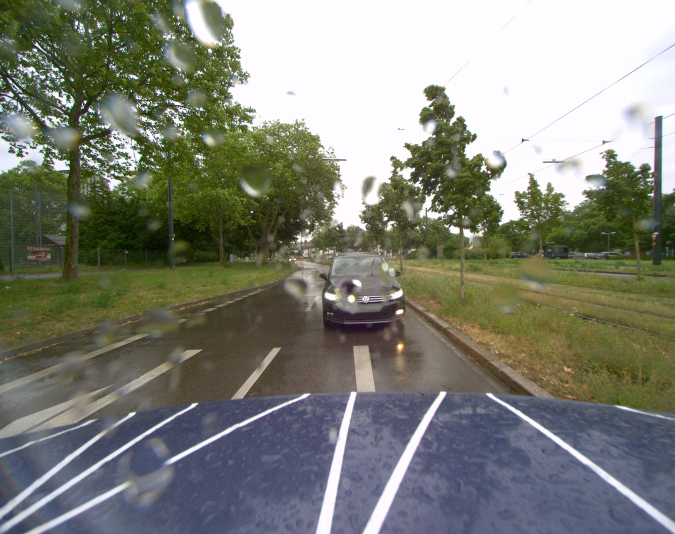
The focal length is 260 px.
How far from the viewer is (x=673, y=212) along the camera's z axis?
2773 cm

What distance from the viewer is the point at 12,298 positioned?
8.21 metres

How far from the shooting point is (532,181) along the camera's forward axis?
1615cm

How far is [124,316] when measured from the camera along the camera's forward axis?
25.3ft

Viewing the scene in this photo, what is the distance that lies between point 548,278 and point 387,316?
1397 cm

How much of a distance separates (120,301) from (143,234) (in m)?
18.9

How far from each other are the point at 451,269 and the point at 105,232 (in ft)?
93.8

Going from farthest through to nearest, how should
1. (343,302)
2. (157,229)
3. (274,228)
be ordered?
(274,228), (157,229), (343,302)

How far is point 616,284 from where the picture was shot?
10.4 metres

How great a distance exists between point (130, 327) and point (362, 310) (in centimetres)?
620

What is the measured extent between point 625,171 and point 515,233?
140ft

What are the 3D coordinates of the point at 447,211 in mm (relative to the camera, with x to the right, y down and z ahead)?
(2849, -1436, 6591)

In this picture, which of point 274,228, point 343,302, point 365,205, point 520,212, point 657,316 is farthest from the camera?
point 274,228

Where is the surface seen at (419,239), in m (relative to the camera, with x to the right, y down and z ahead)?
(19.24, -6.51, 60.22)

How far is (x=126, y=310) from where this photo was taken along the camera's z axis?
8161mm

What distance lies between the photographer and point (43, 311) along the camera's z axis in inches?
277

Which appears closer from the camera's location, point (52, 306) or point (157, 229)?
point (52, 306)

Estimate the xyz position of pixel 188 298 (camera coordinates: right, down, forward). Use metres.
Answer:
(-5.51, 1.18, 10.36)

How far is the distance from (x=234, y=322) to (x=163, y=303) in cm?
322

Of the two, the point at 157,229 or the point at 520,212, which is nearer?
the point at 520,212

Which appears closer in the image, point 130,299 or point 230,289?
point 130,299

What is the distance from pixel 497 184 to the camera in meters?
6.38

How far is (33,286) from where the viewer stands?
32.8 ft
